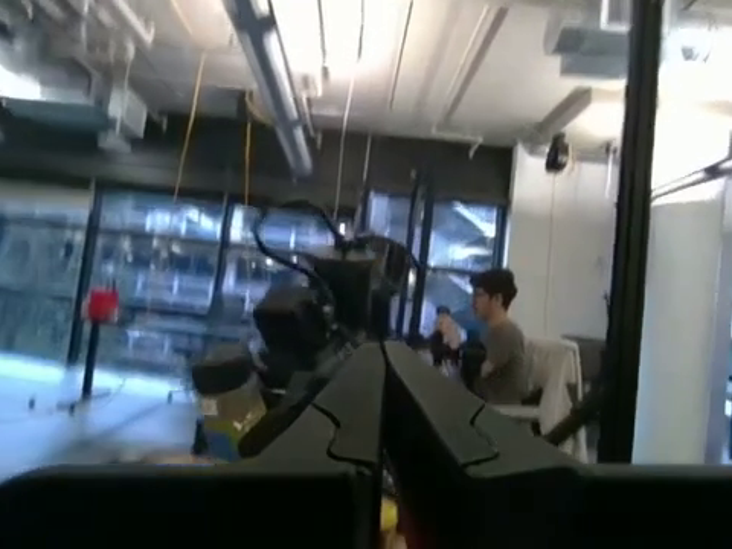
<question>Give me the range from the camera to point <575, 424>. Answer in m. Digits only.</question>
<answer>0.71</answer>
<question>Can you tell how much farther the camera is from point <349, 98> than from point <391, 377>, in m? Digits only.</question>
<answer>4.08</answer>
<question>Calculate the distance from point <349, 98> to point <391, 377>. Answer in m. Digits only.</question>
<answer>4.35</answer>
<question>What's the depth to point <151, 328>, in m? Digits only.</question>
<answer>4.43</answer>
<question>Am I right that point <680, 331> is closer to the camera than point <43, 41>, or not? Return a boolean.</question>
<answer>False</answer>
<question>What's the camera's distance to point <688, 334>, in m? Digits only.</question>
<answer>3.89</answer>
<question>If I drew a straight line from point <151, 328> to point <680, 331>, how long would it be, in m? Digits only.</question>
<answer>4.43</answer>
